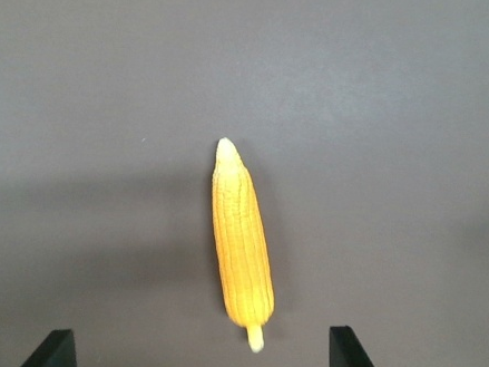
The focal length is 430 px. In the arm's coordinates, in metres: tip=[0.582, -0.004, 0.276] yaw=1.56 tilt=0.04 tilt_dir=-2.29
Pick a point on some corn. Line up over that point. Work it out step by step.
Corn: pixel (243, 257)
Where the gripper would land: (226, 216)
Gap right in the picture ≈ 0.015 m
Gap up in the picture ≈ -0.039 m
Picture right, in the arm's axes = (cos(yaw), sin(yaw)) = (cos(1.56), sin(1.56)) = (0.011, 1.000)
Picture up, in the arm's axes = (-sin(yaw), cos(yaw)) = (-1.000, 0.011)
Move = gap right * picture right + gap up * picture up = 0.015 * (0.011, 1.000) + (-0.039) * (-1.000, 0.011) = (0.039, 0.015) m
New position = tip + move = (0.582, -0.004) + (0.039, 0.015) = (0.621, 0.011) m
Length of the move = sqrt(0.039^2 + 0.015^2) = 0.042 m
Lined up before the move (within 0.02 m)? 0.042 >= 0.02, so no
